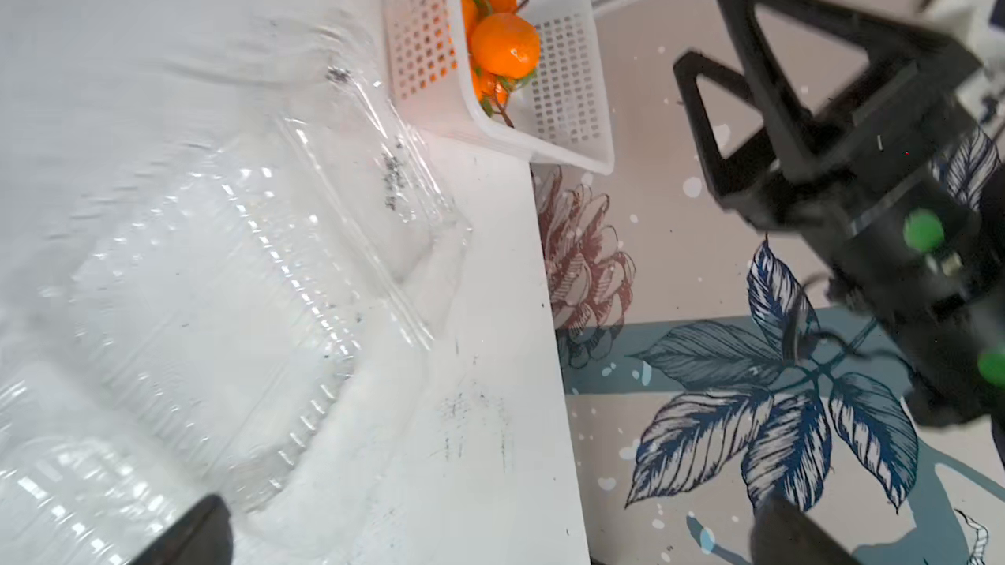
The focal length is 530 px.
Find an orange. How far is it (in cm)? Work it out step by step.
Location: (504, 41)
Edges: (497, 75), (515, 15)
Apparent span = √((515 − 497)² + (75 − 15)²) = 63 px
Actual span ≈ 5.5 cm
Distance from the camera = focal length × actual span / apparent span = 530 × 5.5 / 63 = 46.3 cm
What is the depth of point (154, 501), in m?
0.270
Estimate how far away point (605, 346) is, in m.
0.729
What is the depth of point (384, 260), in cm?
44.5
